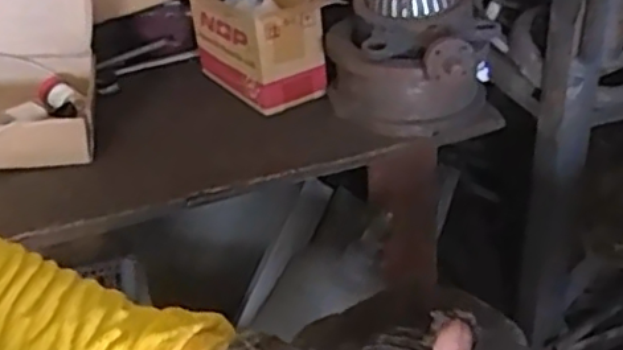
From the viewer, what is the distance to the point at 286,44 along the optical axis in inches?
41.91

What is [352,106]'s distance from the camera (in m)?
1.100

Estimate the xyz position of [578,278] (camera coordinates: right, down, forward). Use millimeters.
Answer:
(409, 157, 1177)

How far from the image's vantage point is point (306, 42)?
1.084 m

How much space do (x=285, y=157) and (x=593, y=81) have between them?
1.339ft

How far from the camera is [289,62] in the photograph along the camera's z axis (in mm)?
1080

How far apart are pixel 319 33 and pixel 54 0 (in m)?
0.369

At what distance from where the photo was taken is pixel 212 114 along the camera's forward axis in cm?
115.8

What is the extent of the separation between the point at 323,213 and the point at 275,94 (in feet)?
0.957

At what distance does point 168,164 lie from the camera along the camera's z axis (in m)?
1.018

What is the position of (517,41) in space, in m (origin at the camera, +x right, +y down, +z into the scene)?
(0.294, -0.190, 1.086)

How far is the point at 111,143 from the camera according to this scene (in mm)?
1099

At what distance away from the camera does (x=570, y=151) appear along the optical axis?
106.5 cm

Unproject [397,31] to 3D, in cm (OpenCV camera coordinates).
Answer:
(11.3, -18.9, 100.6)

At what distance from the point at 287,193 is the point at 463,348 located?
1.137m

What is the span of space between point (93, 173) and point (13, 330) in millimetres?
676

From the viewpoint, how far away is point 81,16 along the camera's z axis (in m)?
1.126
